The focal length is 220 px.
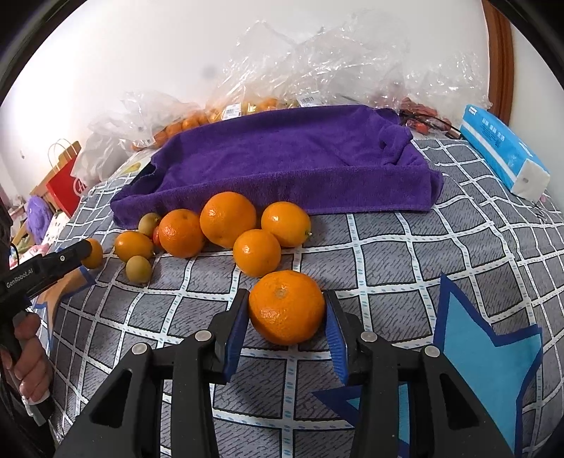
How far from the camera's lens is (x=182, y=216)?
0.514ft

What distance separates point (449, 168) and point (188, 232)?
0.288 meters

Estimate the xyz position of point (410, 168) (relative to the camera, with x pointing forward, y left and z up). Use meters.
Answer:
(0.146, -0.099, 0.057)

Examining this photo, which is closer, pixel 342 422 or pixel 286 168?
pixel 342 422

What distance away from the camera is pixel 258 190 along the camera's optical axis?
167 mm

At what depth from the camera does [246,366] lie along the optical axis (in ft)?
0.330

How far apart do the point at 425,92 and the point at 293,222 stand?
0.413 metres

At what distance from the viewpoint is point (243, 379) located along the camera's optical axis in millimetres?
95

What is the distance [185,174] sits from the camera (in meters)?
0.261

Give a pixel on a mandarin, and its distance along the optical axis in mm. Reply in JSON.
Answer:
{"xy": [286, 307], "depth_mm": 95}

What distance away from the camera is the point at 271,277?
0.110 m

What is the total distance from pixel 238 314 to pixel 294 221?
2.96 inches

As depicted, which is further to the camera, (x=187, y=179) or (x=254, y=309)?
(x=187, y=179)

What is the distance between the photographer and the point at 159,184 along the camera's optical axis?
248 mm

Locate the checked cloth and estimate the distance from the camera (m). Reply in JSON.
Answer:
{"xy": [388, 247], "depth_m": 0.142}

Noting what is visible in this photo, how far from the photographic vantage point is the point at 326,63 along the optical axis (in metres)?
0.276

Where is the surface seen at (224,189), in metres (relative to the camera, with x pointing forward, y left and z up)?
(0.168, 0.051, 0.041)

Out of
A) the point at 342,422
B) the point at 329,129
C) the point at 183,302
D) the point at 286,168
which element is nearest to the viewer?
the point at 342,422

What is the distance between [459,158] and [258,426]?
336 millimetres
